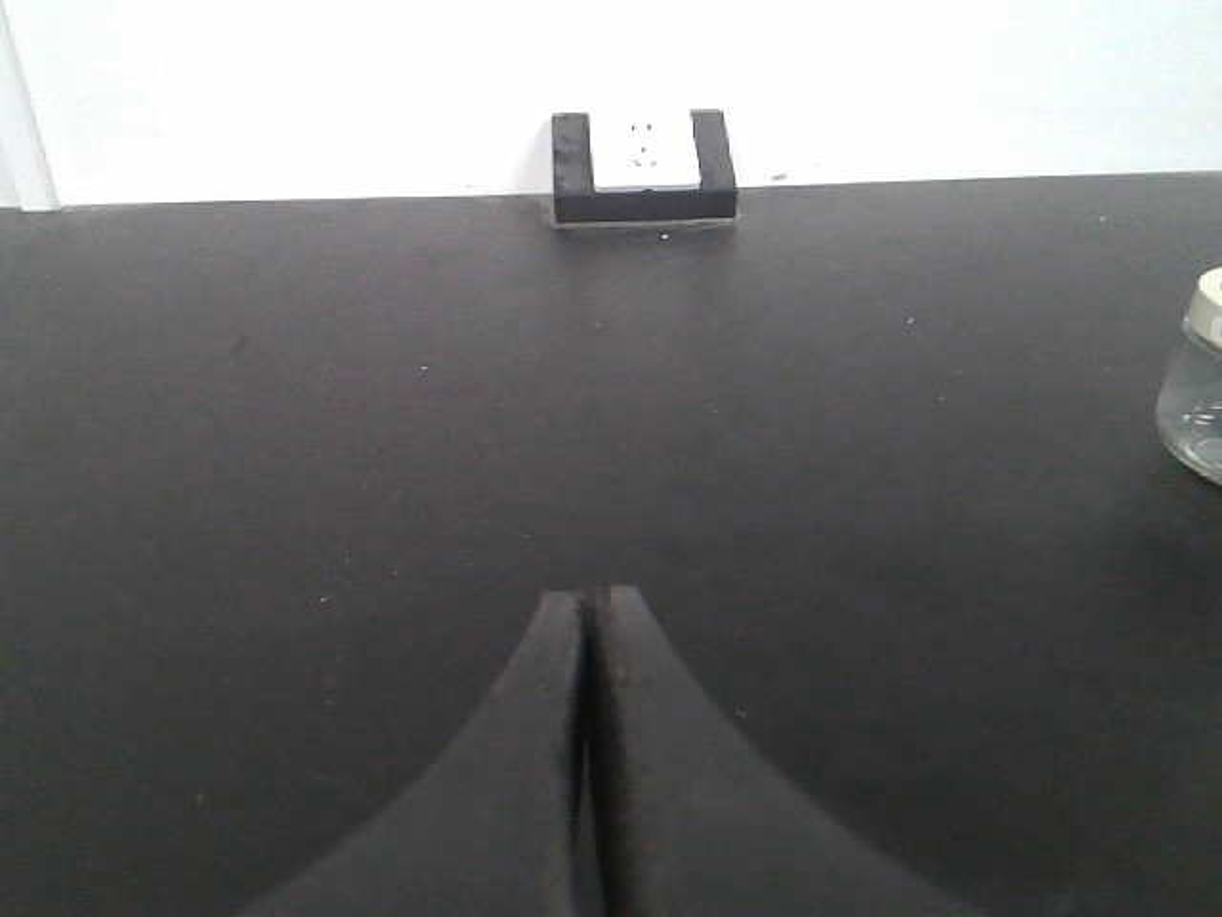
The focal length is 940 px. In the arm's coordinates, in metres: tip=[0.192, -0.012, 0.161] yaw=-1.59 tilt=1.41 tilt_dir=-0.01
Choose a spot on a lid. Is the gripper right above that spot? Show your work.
Lid: pixel (1203, 316)
Going straight down, the gripper lands: below the image
Error right in the image ≈ 0.256 m
Error up in the image ≈ 0.268 m
Image right, in the arm's axes = (cos(yaw), sin(yaw)) = (cos(-1.59), sin(-1.59)) = (-0.019, -1.000)
Image up, in the arm's axes = (-sin(yaw), cos(yaw)) = (1.000, -0.019)
Move = error right * image right + error up * image up = 0.256 * (-0.019, -1.000) + 0.268 * (1.000, -0.019) = (0.263, -0.261) m
Target = tip + move = (0.192, -0.012) + (0.263, -0.261) = (0.455, -0.273) m
Distance to move = sqrt(0.263^2 + (-0.261)^2) = 0.371 m
Lined up (within 0.02 m)? 0.371 >= 0.02, so no
